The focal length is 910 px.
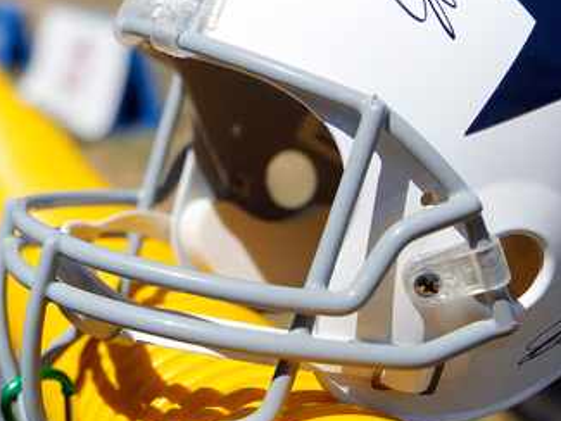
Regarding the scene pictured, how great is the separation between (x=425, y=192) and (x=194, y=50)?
0.33 meters

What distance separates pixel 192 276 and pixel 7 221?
0.32 meters

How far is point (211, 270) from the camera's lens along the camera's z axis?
152cm

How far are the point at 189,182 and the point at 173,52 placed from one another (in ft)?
1.29

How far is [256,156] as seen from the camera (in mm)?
1724

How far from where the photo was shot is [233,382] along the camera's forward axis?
97 centimetres

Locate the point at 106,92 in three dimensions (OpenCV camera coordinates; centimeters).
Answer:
(-170, -115, 868)

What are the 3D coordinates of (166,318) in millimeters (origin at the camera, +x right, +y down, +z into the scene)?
(-114, 106, 906)

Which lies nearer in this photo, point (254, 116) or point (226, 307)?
point (226, 307)

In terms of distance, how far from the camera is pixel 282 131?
5.69 ft

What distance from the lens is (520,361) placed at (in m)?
1.28

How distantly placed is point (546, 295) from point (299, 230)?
55cm

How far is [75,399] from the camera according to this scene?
105 centimetres

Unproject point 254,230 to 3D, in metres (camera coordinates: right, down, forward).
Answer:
(-0.05, 0.03, 1.63)

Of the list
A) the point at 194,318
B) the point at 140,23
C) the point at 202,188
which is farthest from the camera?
the point at 202,188

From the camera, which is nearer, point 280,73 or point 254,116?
point 280,73

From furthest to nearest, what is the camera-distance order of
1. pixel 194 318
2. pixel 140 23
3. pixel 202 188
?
1. pixel 202 188
2. pixel 140 23
3. pixel 194 318

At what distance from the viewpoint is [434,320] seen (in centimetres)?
116

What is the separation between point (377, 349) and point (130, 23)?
1.73ft

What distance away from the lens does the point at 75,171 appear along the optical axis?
1.54m

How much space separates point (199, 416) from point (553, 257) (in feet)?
1.79

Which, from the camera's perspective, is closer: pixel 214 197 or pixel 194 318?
pixel 194 318

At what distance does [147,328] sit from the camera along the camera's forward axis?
2.92 ft
